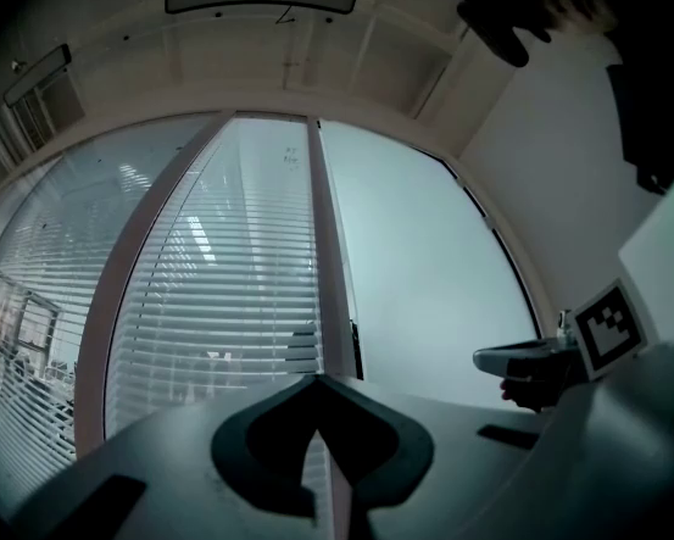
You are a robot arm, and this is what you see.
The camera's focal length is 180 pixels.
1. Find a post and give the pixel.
(332,278)
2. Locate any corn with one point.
Not found
